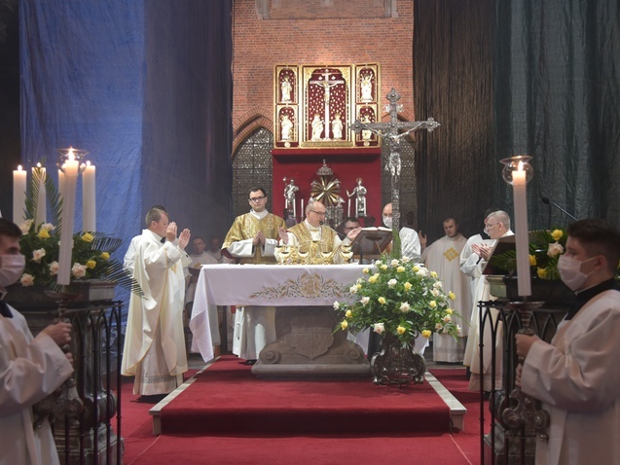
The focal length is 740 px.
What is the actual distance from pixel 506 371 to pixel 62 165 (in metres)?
2.48

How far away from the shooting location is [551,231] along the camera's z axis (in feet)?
12.3

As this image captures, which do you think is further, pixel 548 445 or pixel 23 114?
pixel 23 114

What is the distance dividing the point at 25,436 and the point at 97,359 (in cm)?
115

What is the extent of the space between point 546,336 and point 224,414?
2657 millimetres

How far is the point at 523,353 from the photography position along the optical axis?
108 inches

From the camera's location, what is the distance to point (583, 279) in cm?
271

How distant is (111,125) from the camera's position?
8105mm

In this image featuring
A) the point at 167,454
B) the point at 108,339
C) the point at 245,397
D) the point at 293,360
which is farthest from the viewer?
the point at 293,360

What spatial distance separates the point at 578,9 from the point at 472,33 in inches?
69.8

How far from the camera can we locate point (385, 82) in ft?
57.0

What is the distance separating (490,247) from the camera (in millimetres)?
7161

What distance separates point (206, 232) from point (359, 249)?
14.7ft

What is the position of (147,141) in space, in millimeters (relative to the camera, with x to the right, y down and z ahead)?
(-1818, -1018, 8274)

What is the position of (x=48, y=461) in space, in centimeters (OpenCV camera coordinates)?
(-102, 89, 288)

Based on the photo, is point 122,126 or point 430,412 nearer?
point 430,412

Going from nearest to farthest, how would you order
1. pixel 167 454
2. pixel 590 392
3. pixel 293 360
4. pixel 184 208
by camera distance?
pixel 590 392
pixel 167 454
pixel 293 360
pixel 184 208

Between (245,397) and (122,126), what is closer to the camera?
(245,397)

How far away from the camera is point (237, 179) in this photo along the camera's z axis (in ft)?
57.3

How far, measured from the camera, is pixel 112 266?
13.5ft

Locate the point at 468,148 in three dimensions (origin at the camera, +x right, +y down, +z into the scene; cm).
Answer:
(211, -112, 983)

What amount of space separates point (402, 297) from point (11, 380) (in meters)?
4.27

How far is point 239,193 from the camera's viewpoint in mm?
17453
